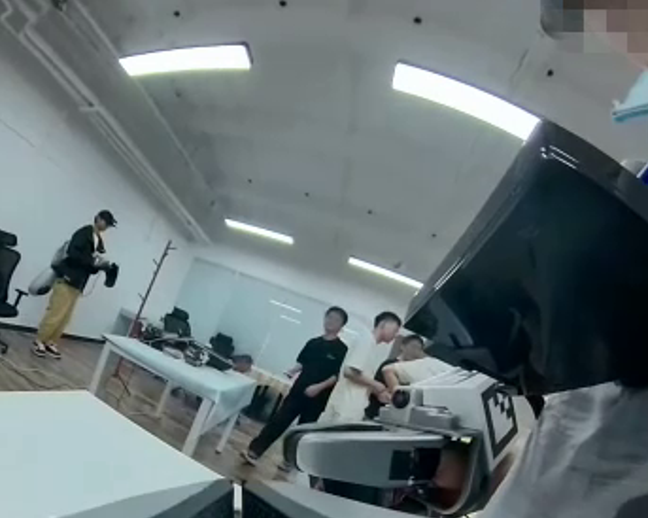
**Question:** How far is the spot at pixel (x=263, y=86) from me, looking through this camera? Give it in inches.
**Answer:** The spot at pixel (x=263, y=86) sits about 125.6 in away.

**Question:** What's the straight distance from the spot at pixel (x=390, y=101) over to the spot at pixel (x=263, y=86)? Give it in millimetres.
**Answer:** approx 1365 mm

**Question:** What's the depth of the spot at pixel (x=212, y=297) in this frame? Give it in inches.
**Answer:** Close to 201.6 in.

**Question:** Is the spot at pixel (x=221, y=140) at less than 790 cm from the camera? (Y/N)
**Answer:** Y

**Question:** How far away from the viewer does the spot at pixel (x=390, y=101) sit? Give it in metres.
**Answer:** Its depth is about 3.047 m.

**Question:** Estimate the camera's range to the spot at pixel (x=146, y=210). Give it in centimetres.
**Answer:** The depth is 429.6 cm.

